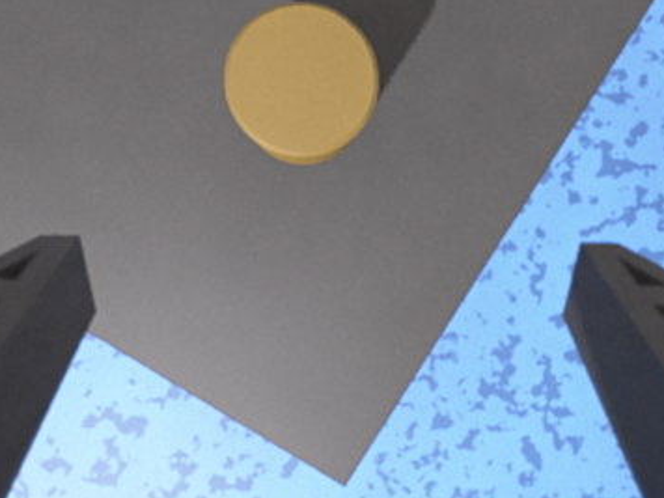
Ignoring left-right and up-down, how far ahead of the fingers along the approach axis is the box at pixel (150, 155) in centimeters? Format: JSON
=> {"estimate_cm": 13.8}
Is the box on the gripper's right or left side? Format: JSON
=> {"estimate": "left"}
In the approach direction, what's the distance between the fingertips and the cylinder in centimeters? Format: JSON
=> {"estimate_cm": 10.2}
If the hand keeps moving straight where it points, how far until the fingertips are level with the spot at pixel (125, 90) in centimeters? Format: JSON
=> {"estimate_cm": 14.8}
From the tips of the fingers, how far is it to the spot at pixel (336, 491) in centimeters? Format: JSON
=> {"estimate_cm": 20.6}
